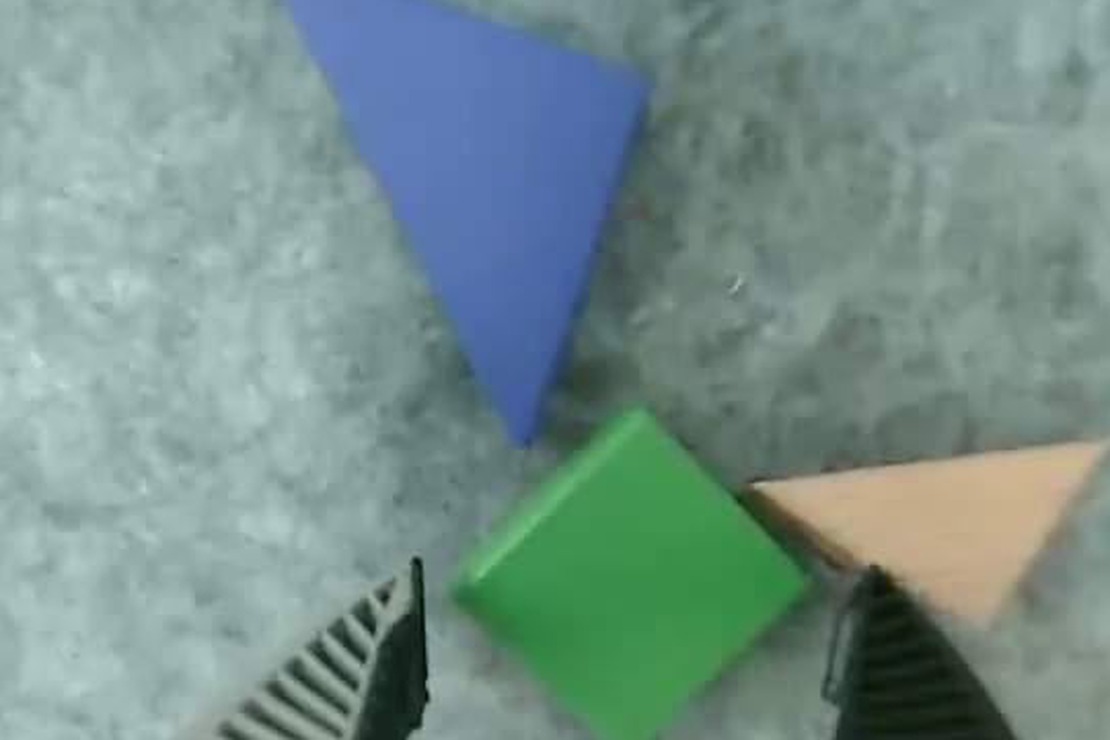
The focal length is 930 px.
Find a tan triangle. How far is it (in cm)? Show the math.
Location: (946, 523)
Edges: (929, 462), (948, 610)
Size in pixels = √((948 - 929)² + (610 - 462)²) = 149 px
True size ≈ 1.9 cm
Distance from the camera = focal length × true size / size in pixels = 930 × 1.9 / 149 = 11.9 cm
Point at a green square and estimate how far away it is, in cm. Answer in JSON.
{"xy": [632, 574], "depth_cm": 12.2}
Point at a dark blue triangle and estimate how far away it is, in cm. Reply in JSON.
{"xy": [473, 144], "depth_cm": 11.1}
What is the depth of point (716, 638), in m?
0.124
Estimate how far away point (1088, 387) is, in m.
0.129
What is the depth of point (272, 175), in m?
0.120
